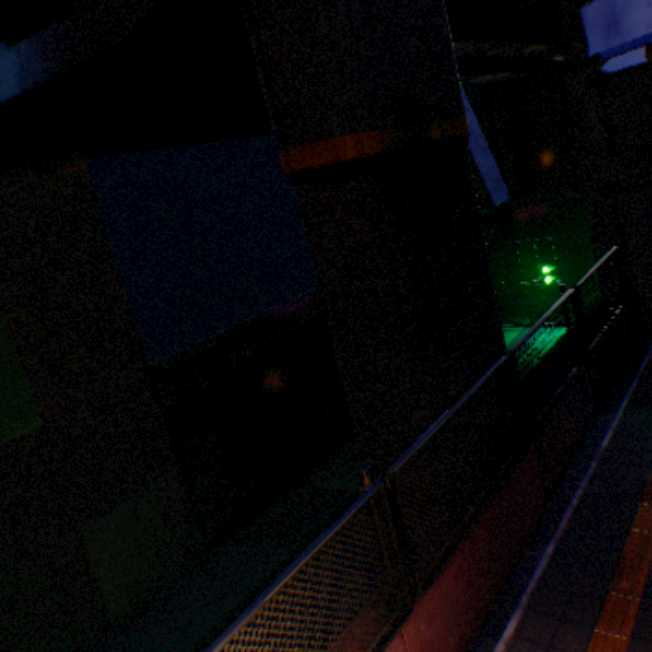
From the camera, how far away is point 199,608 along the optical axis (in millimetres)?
17942

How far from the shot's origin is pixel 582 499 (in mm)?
7444

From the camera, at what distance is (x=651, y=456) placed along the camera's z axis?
7784 mm

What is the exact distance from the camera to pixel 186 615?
1783cm

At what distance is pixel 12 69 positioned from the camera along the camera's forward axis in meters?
10.7

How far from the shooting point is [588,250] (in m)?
36.9

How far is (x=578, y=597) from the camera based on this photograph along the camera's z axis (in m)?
6.08

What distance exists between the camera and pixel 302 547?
1908 centimetres

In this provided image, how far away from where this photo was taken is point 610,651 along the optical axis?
5.40 meters
